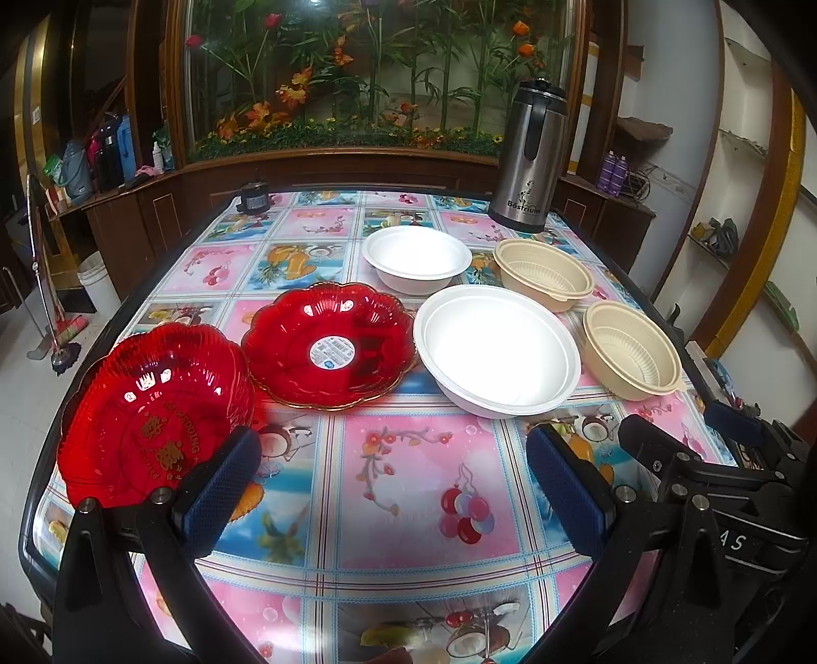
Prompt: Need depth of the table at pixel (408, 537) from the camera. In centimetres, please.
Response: ~18.1 centimetres.

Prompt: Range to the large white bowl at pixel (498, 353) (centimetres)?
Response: ~31.5 centimetres.

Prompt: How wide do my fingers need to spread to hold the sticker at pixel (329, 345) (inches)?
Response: ~1.8 inches.

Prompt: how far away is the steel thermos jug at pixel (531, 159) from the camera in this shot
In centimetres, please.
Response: ~45.6 centimetres.

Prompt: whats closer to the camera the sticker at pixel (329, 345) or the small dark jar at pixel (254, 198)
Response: The sticker.

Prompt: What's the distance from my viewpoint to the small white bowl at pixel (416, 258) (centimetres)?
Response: ~41.0 centimetres.

